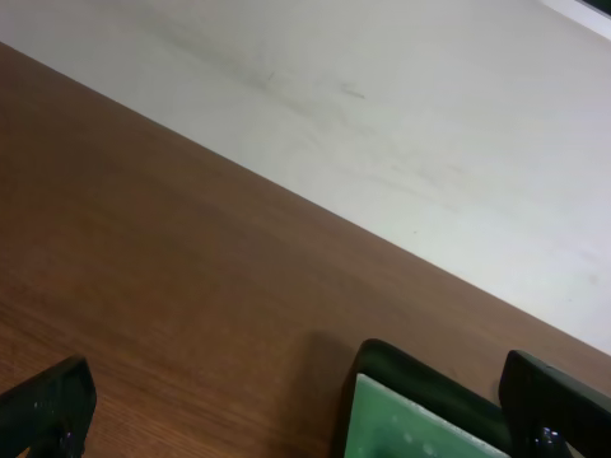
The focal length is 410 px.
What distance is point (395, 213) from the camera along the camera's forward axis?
0.64 metres

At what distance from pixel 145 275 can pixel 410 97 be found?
419 mm

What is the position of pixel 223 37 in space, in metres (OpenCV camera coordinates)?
(-0.115, -0.270, 0.579)

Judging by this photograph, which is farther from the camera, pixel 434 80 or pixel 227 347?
pixel 434 80

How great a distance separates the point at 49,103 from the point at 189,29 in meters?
0.21

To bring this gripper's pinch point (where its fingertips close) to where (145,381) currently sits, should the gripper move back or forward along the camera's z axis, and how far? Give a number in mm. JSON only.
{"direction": "forward", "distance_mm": 177}

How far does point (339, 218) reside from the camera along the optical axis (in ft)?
2.12

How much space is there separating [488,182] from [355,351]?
0.35 meters

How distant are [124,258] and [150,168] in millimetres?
184

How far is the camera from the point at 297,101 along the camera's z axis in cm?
59.7

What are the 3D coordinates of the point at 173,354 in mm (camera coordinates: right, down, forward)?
(-96, 92, 301)

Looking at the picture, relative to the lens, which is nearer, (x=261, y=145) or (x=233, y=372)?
(x=233, y=372)

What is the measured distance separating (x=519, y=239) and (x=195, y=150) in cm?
50.7

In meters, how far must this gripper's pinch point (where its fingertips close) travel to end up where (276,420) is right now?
0.23

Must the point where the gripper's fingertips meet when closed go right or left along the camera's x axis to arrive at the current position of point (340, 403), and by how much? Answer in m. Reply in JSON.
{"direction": "right", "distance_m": 0.030}

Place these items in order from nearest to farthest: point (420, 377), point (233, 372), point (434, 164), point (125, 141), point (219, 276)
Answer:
point (233, 372) → point (420, 377) → point (219, 276) → point (125, 141) → point (434, 164)

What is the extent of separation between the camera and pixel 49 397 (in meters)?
0.08

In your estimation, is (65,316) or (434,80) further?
(434,80)

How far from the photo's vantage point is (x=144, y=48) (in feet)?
1.98

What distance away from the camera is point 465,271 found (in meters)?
0.66

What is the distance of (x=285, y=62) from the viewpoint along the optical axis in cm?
57.8

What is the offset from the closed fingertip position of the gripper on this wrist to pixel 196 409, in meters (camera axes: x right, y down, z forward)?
(-0.070, 0.086, 0.177)

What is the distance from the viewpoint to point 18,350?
25.1 centimetres

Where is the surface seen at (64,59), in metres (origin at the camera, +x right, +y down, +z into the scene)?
(-0.371, -0.262, 0.627)

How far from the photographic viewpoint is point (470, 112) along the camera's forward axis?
567 millimetres

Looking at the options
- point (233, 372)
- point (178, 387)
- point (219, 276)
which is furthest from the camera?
point (219, 276)

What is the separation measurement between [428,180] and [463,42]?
188mm
